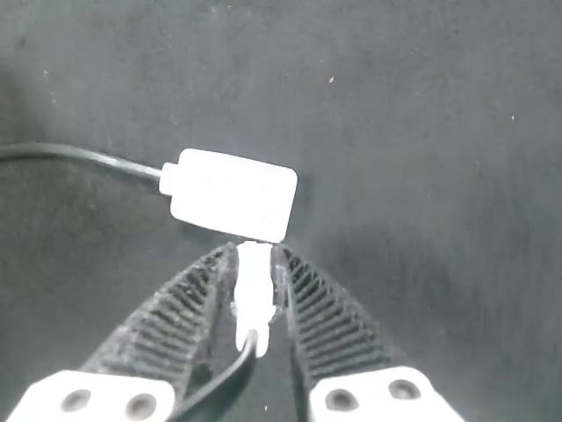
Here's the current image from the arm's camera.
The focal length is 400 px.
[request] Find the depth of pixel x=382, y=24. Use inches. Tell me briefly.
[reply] Along the camera's viewing axis, pixel x=382, y=24 is 6.9 inches out.
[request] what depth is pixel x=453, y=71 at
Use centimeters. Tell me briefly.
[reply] From where the picture was taken, pixel x=453, y=71 is about 17.8 centimeters away.
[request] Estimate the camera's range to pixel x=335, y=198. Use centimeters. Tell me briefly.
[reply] Pixel x=335, y=198 sits 18.2 centimeters from the camera.
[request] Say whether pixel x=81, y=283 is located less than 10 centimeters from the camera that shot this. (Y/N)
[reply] N
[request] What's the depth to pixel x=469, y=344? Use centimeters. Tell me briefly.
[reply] The distance between the lens and pixel x=469, y=344 is 19.0 centimeters.
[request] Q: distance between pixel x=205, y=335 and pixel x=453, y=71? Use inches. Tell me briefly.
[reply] The straight-line distance between pixel x=205, y=335 and pixel x=453, y=71 is 6.2 inches.
